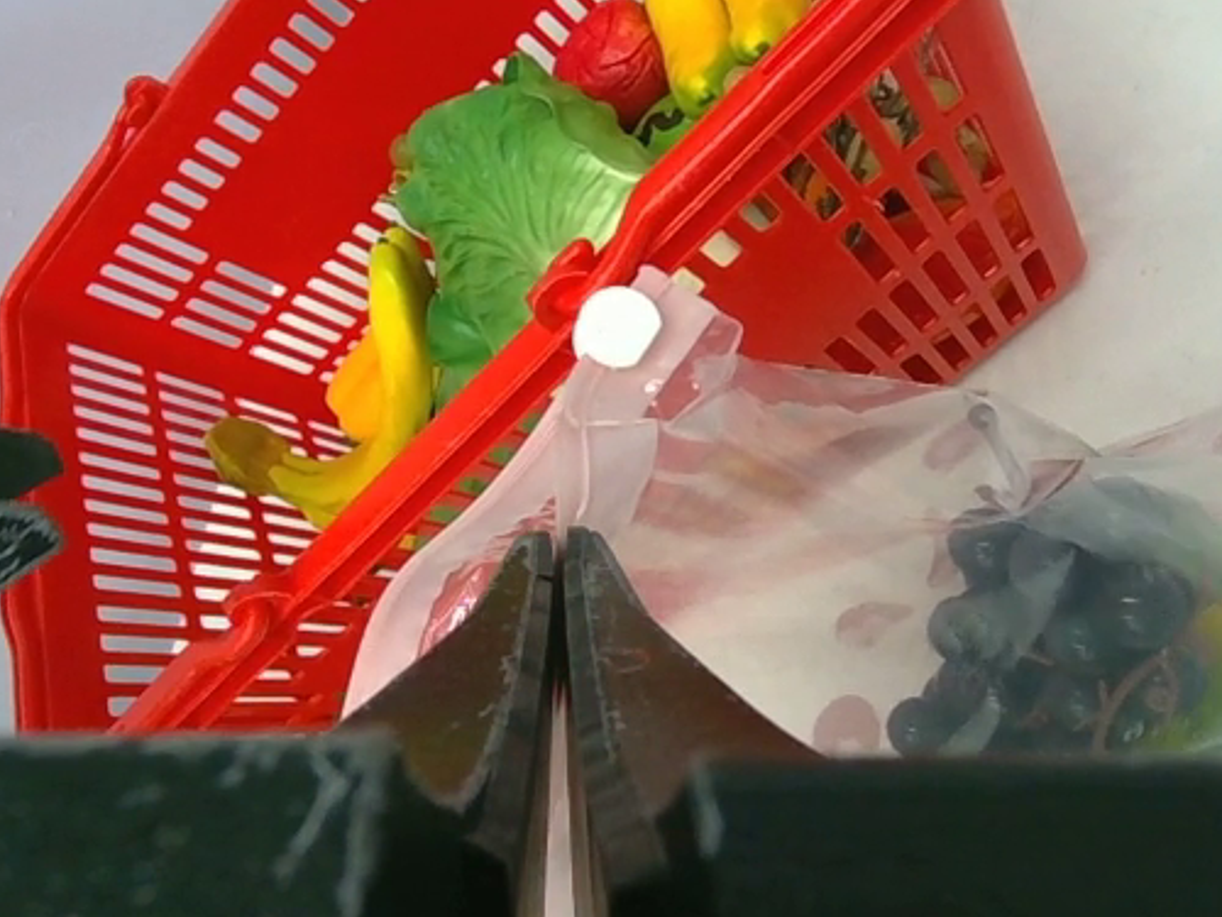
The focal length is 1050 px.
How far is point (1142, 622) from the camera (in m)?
0.251
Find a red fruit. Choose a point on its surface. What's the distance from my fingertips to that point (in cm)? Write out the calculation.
Where the fingertips would meet: at (547, 542), depth ≈ 14.9 cm
Red fruit: at (607, 62), depth ≈ 51.7 cm
Forward = object depth - fingertip depth = 51.7 - 14.9 = 36.8 cm
Right of the fingertips ≈ 2.6 cm
Down from the fingertips ≈ -19.3 cm
Distance = √(forward² + right² + down²) = √(36.8² + 2.6² + (-19.3)²) = 41.6 cm
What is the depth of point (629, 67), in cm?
51.5
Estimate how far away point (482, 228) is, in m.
0.417
